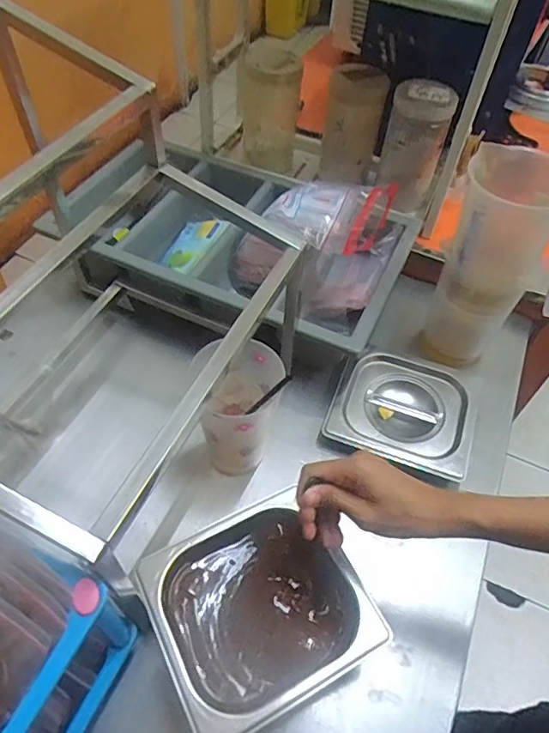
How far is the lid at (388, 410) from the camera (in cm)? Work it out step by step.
Edges: (333, 395), (472, 441)
Actual size ≈ 18.9 cm
Apparent size = √((472 − 333)² + (441 − 395)²) = 146 px
Focal length ≈ 530 px
Distance = focal length × actual size / apparent size = 530 × 18.9 / 146 = 68.6 cm
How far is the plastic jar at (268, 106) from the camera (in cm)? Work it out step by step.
Edges: (275, 40), (265, 170)
Actual size ≈ 21.0 cm
Apparent size = √((275 − 265)² + (170 − 40)²) = 130 px
Distance = focal length × actual size / apparent size = 530 × 21.0 / 130 = 85.6 cm
